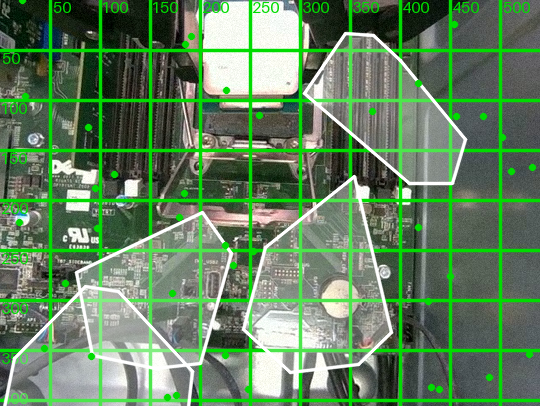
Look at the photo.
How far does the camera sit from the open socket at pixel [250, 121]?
15.2 centimetres.
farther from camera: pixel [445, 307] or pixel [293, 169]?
Pixel [293, 169].
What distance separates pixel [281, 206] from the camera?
18.3 centimetres.
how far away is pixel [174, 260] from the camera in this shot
18.3 centimetres.
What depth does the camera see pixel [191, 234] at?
18.3 centimetres.
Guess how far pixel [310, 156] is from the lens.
17.5 centimetres.
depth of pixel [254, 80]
14.2 centimetres.
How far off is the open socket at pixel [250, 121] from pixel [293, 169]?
4.3 centimetres.
